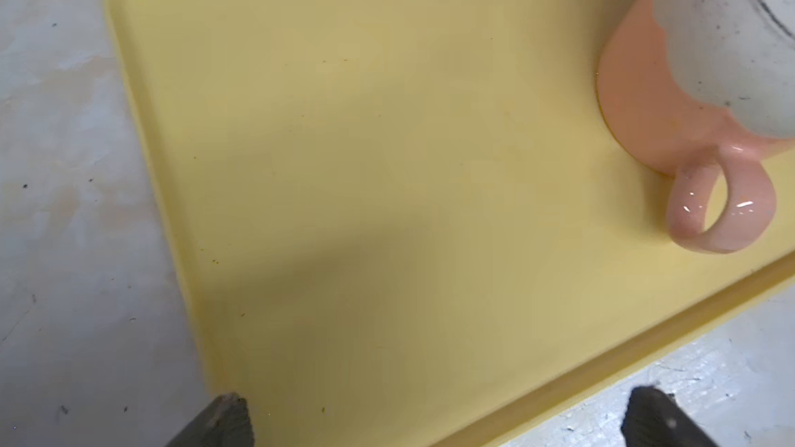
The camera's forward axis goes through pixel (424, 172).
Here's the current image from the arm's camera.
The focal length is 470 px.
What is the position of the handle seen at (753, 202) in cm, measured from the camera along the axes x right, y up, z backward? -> (11.6, -1.5, -17.0)
